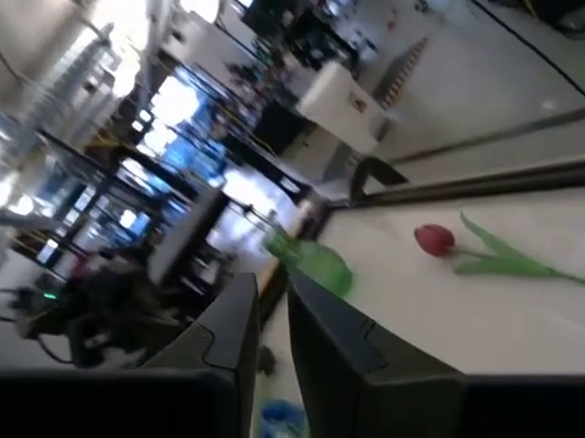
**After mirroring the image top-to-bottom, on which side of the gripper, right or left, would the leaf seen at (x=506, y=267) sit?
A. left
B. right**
B

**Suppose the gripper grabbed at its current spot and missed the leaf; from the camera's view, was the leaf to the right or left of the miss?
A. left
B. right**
B

